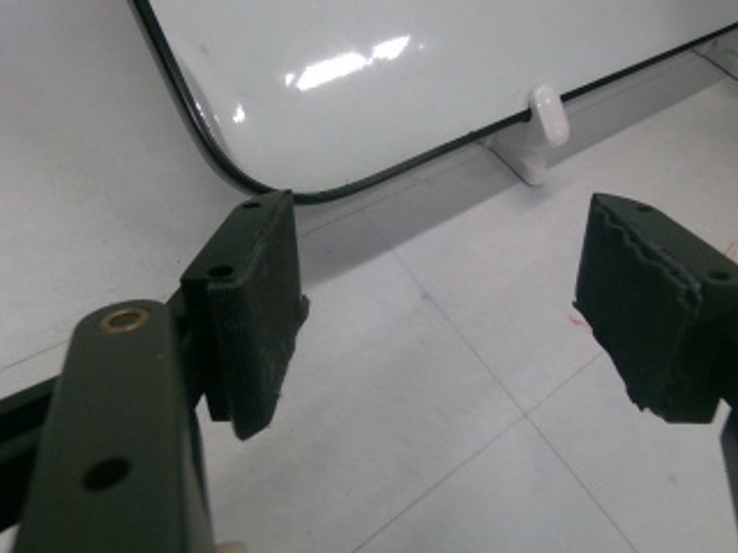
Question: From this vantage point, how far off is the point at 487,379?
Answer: 15.5 centimeters

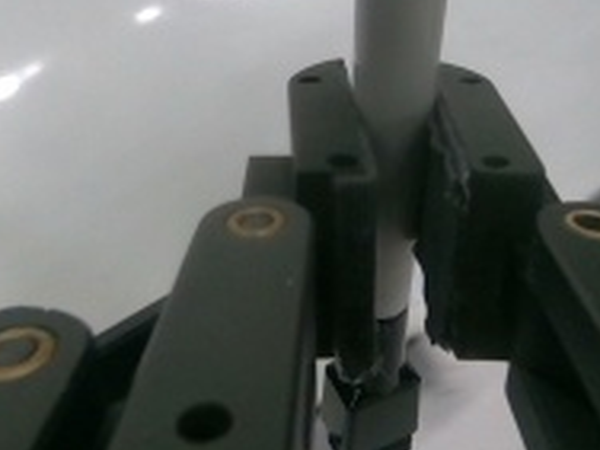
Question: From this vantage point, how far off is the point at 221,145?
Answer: 18.9 centimeters

